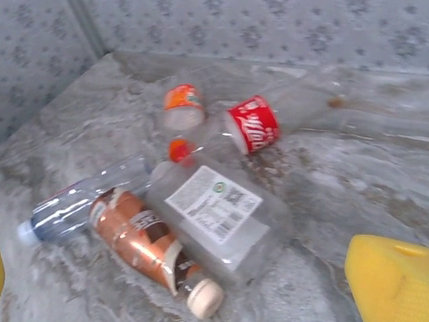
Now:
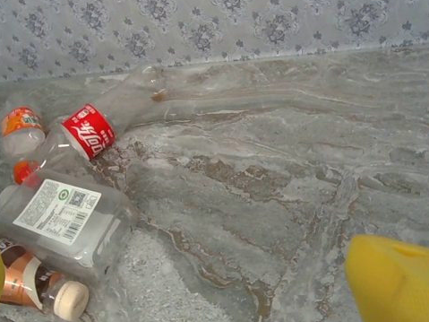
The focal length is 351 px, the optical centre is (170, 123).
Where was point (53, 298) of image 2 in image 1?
[189, 290]
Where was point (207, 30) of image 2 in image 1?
[418, 33]
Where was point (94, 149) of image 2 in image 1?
[254, 145]
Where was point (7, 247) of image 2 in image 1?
[154, 221]
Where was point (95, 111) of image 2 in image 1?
[265, 105]
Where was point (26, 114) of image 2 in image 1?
[190, 92]
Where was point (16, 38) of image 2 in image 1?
[191, 13]
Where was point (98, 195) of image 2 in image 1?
[258, 199]
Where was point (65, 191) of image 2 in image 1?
[222, 184]
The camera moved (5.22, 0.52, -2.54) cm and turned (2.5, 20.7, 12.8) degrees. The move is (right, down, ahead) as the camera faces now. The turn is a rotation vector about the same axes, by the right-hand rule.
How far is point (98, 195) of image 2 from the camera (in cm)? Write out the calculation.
Same point in image 1: (258, 199)
Lens distortion: small
Without the rotation = (258, 199) rotated by (-2.5, -20.7, -12.8) degrees = (146, 206)
Parallax in x = 146 - 98 = 48 px
Pixels from centre = 146 - 170 = -24 px
Depth = (focal length × move right - pixels from centre × move ahead) / parallax = (351 × 5.22 - (-24) × (-2.54)) / 48 = (1832.22 - 60.96) / 48 = 1771.26 / 48 = 36.9 cm
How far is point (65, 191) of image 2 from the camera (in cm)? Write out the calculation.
Same point in image 1: (222, 184)
Lens distortion: small
Without the rotation = (222, 184) rotated by (-2.5, -20.7, -12.8) degrees = (109, 201)
Parallax in x = 109 - 65 = 44 px
Pixels from centre = 109 - 170 = -61 px
Depth = (focal length × move right - pixels from centre × move ahead) / parallax = (351 × 5.22 - (-61) × (-2.54)) / 44 = (1832.22 - 154.94) / 44 = 1677.28 / 44 = 38.1 cm
